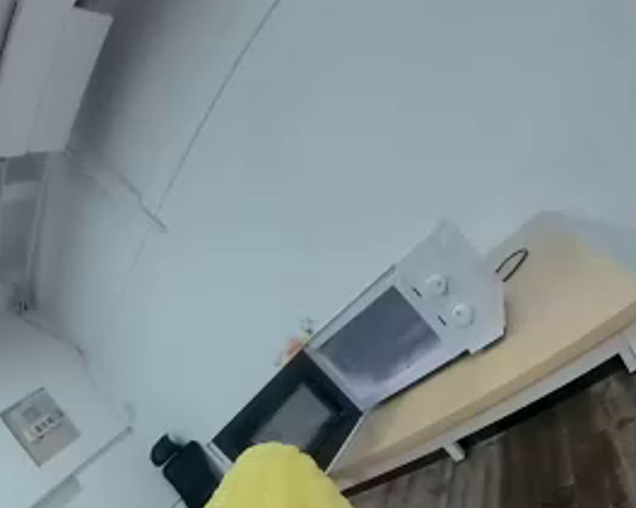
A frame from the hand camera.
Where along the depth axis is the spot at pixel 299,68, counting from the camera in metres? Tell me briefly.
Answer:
About 1.59 m from the camera.
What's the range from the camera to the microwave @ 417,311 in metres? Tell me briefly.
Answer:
Estimated at 0.77 m.
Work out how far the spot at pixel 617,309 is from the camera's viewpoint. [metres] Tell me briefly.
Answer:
0.45 m or so.
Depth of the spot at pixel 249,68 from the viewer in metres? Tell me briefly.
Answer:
1.68 m.
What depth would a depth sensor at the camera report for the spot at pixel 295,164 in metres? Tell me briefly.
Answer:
Approximately 1.69 m.
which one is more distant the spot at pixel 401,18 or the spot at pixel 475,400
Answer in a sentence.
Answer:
My answer is the spot at pixel 401,18.
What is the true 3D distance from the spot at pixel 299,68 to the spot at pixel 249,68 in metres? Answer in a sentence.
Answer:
I'd say 0.26 m.
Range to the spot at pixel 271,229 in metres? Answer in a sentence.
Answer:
That's 1.81 m.
